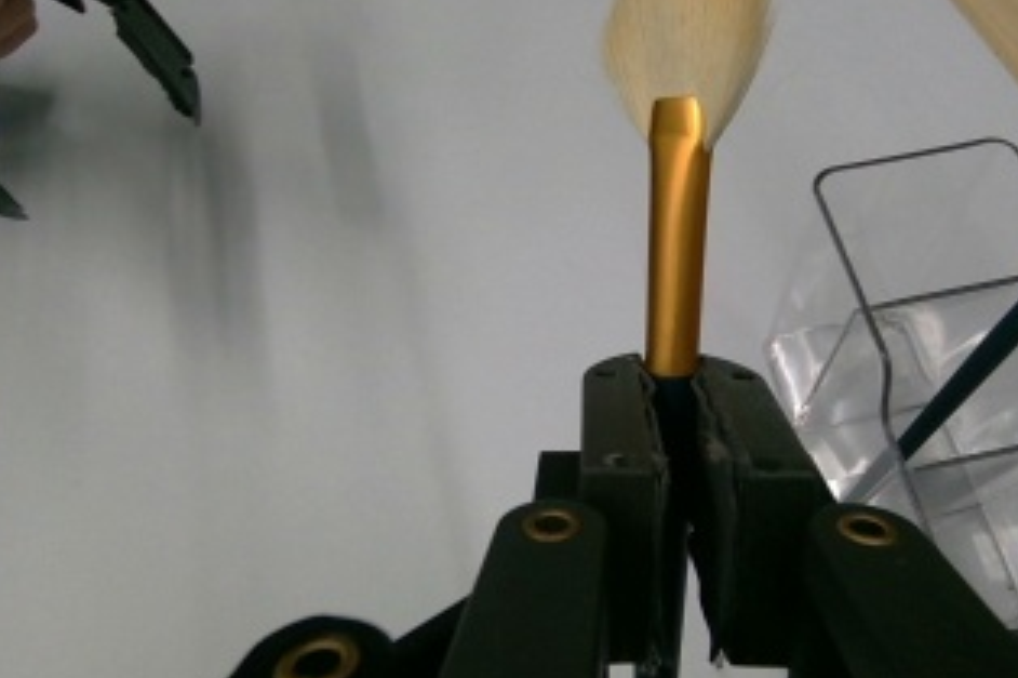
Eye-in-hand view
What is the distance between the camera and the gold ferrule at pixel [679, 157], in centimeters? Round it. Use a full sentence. From the viewpoint of this photo, the gold ferrule at pixel [679, 157] is 9 cm away.
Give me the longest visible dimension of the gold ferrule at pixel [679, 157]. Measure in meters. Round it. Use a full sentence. The estimate for the length of the gold ferrule at pixel [679, 157] is 0.04 m.
